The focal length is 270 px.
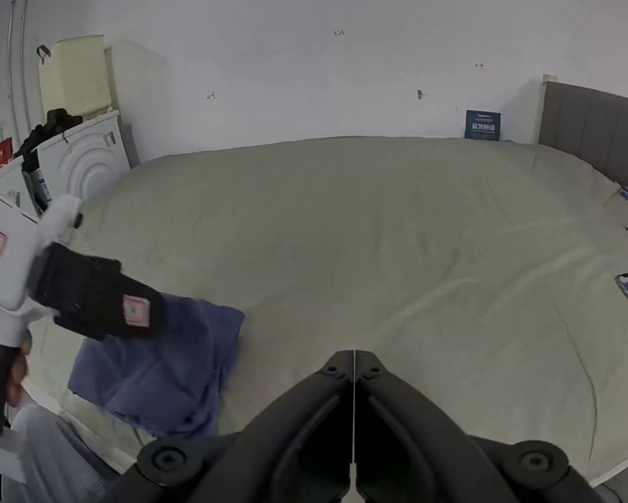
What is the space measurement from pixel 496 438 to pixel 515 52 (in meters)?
1.354

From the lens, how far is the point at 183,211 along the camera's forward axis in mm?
598

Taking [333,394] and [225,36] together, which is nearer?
[333,394]

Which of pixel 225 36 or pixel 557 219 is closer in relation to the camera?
pixel 557 219

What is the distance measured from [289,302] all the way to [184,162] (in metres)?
1.010

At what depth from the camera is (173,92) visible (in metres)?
1.113

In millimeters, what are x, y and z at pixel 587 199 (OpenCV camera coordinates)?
(642, -116, 387)

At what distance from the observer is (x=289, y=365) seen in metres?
0.263

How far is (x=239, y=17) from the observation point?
2.813ft

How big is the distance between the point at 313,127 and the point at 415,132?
0.462 m

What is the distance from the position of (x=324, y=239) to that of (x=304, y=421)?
0.374 metres

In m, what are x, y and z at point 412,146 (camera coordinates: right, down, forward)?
(0.335, -0.364, 0.826)

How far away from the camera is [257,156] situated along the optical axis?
0.926 meters

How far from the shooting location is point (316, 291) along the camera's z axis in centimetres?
34.4

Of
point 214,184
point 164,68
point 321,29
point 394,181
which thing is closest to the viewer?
point 394,181

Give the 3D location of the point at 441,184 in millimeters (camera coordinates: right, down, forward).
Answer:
(287, -153, 542)

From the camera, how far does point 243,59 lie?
0.976 metres

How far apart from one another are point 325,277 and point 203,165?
0.832 m

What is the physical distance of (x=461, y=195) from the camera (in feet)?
1.611

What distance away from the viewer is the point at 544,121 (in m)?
0.746

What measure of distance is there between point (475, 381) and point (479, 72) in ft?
3.939

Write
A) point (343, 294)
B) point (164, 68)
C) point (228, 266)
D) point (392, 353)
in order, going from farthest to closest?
point (164, 68) → point (228, 266) → point (343, 294) → point (392, 353)

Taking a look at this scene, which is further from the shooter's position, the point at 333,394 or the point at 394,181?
the point at 394,181
